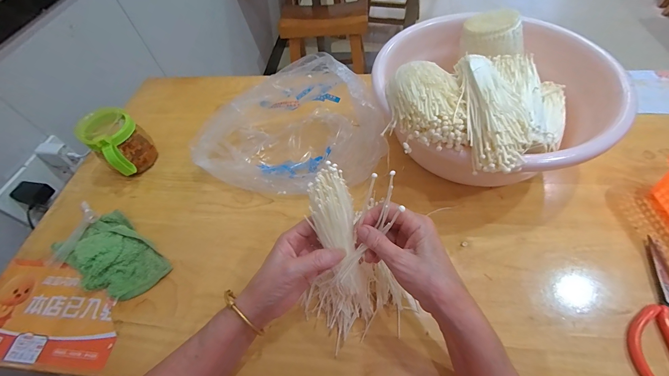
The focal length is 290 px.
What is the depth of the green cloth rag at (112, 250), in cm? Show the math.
Edges: (85, 229), (147, 291)
True span ≈ 12.5 cm
Span in the image = √((147 − 85)² + (291 − 229)²) = 88 px
Depth = focal length × true span ÷ span in the image = 290 × 12.5 ÷ 88 = 41.2 cm
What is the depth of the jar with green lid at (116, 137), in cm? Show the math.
Edges: (88, 114), (150, 167)
True span ≈ 14.2 cm
Span in the image = √((150 − 88)² + (167 − 114)²) = 82 px
Depth = focal length × true span ÷ span in the image = 290 × 14.2 ÷ 82 = 50.2 cm
